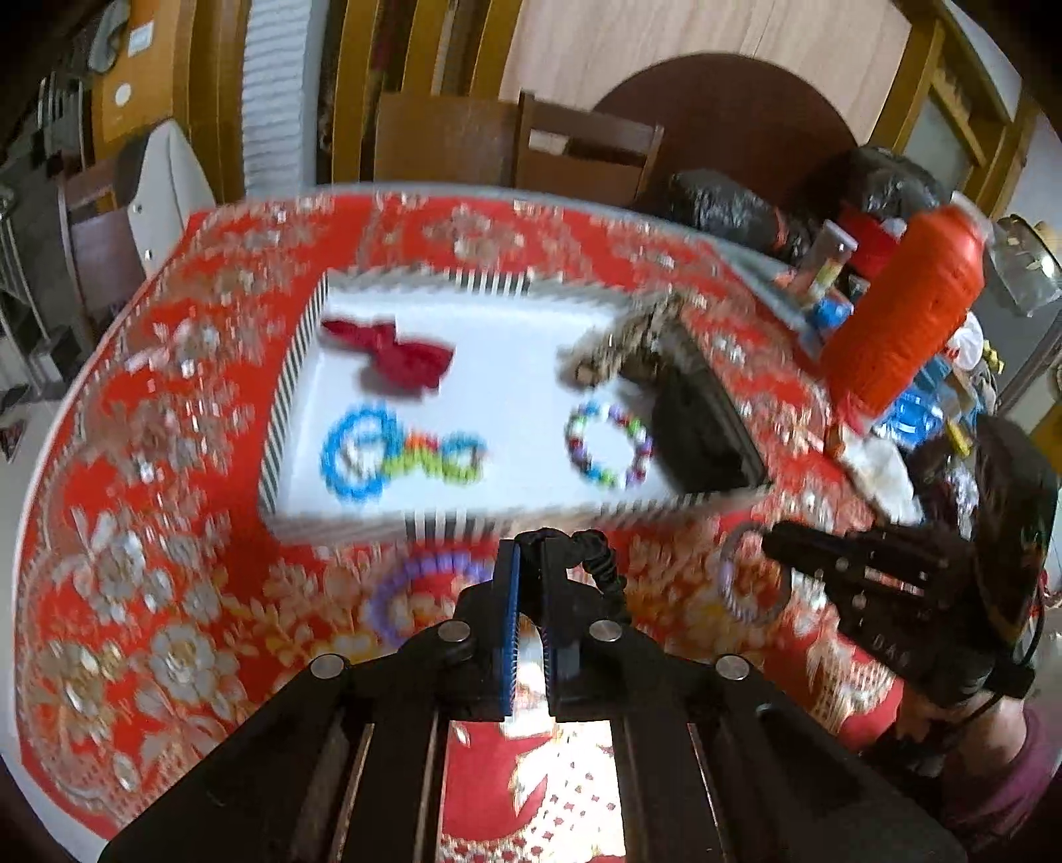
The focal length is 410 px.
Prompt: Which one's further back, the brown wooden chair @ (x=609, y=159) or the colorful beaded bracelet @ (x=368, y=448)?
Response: The brown wooden chair.

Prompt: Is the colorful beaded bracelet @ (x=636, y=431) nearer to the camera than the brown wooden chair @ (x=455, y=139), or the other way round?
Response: The colorful beaded bracelet.

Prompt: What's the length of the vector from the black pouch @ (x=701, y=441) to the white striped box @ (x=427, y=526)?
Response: 188 mm.

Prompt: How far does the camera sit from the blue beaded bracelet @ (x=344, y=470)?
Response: 231 mm.

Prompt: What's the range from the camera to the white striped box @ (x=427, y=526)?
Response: 198 mm.

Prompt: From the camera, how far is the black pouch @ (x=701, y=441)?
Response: 266 mm.

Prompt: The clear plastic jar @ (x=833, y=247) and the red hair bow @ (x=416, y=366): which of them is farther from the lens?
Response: The clear plastic jar.

